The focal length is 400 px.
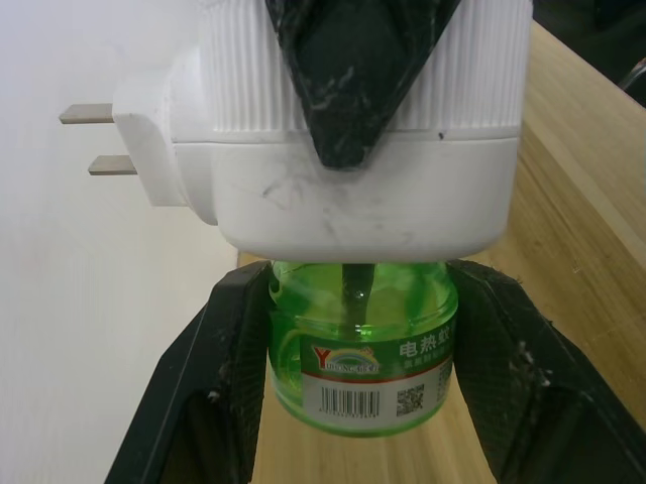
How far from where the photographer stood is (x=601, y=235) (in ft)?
0.702

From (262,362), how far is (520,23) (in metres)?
0.072

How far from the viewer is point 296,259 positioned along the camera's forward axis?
0.063 m

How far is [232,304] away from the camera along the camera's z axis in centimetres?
7.4

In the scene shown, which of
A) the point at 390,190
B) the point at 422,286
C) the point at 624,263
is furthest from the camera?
the point at 624,263

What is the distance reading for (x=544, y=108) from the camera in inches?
11.37

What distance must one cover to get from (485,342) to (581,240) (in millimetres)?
187

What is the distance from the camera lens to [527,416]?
60 mm

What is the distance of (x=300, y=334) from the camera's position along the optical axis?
0.076 metres

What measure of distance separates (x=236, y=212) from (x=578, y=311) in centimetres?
20.1

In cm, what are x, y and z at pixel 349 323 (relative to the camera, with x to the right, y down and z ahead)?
(0.6, 1.5, 7.3)

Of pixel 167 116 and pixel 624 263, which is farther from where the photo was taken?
pixel 624 263

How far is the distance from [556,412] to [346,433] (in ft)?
0.125

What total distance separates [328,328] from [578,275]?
0.622 feet

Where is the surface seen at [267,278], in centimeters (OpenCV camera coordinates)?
(-1.1, 0.8, 8.8)

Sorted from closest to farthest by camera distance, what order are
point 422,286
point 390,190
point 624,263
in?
point 390,190
point 422,286
point 624,263

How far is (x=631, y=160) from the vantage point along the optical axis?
0.231 metres

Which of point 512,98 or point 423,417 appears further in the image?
point 423,417

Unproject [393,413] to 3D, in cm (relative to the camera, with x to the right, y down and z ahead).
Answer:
(1.4, 3.3, 7.6)

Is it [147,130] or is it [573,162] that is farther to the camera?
[573,162]

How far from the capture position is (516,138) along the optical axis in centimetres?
5.9

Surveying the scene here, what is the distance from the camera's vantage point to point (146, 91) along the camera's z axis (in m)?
0.063

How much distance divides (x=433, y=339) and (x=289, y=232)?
3.5cm
